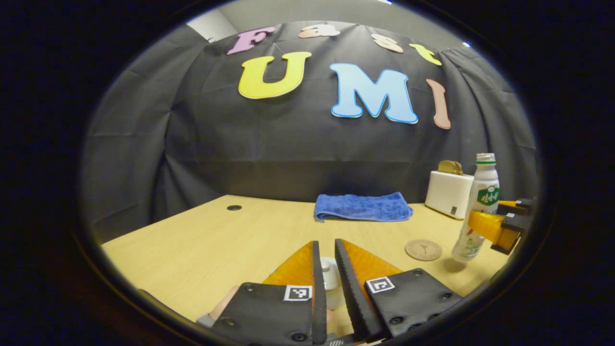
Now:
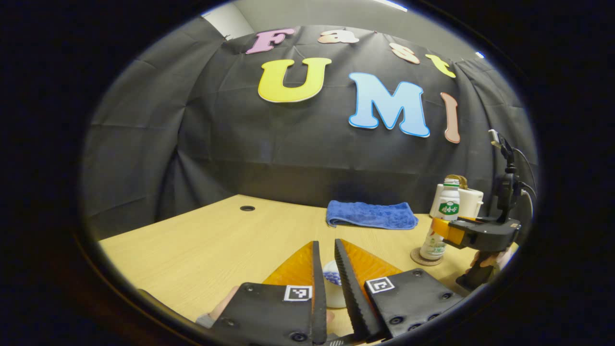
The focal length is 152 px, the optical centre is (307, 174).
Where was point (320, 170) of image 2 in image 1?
[305, 164]
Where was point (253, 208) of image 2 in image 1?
[240, 207]
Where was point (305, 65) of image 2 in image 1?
[285, 60]
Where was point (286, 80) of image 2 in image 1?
[266, 76]
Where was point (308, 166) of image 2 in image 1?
[293, 161]
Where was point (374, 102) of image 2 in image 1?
[357, 90]
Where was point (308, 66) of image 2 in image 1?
[287, 60]
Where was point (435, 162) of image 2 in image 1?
[426, 149]
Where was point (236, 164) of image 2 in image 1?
[222, 164]
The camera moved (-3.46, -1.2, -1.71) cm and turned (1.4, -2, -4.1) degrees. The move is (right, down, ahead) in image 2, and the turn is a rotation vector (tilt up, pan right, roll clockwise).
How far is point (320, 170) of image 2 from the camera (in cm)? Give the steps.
Match in image 1: (305, 164)
Lens distortion: small
With the camera's turn undone = (305, 164) rotated by (-1.4, 2, 4.1) degrees = (311, 168)
Parallax in x = 311 − 320 = -9 px, too small to triangulate
Depth ≈ 61.4 cm
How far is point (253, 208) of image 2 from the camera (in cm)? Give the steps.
Match in image 1: (240, 207)
Lens distortion: too large to triangulate
Depth ≈ 55.6 cm
